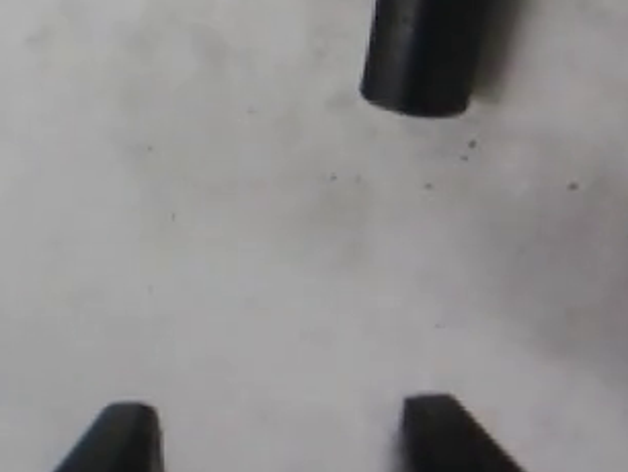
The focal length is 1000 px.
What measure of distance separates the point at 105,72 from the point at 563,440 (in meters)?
0.120

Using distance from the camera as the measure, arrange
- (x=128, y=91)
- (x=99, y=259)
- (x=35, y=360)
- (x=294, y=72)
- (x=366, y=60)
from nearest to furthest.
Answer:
(x=366, y=60) < (x=294, y=72) < (x=128, y=91) < (x=99, y=259) < (x=35, y=360)

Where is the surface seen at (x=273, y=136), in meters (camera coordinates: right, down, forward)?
(-0.008, -0.020, 0.195)

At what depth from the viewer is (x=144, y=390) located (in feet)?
0.784

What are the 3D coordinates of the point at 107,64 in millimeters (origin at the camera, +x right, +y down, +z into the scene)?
(-45, -37, 215)

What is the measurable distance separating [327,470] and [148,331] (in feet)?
0.173

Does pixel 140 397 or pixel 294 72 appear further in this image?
pixel 140 397

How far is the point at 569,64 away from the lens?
159 mm

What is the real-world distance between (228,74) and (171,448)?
0.094m

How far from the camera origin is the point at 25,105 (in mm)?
234

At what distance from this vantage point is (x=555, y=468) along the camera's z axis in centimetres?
18.1

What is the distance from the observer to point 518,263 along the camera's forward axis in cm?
17.4

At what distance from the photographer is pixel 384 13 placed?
0.158m

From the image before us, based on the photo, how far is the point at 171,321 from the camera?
0.745ft

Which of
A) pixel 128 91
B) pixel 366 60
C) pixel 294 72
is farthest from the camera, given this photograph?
pixel 128 91

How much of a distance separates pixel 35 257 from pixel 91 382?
34 mm

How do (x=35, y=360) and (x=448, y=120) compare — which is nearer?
(x=448, y=120)

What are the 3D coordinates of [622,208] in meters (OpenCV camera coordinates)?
(0.049, -0.004, 0.161)

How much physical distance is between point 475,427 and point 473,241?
0.237 feet

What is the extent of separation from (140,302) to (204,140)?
47 millimetres

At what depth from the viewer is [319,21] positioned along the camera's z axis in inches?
7.16

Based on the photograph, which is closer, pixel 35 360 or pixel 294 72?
pixel 294 72

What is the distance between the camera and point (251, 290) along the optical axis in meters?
0.210
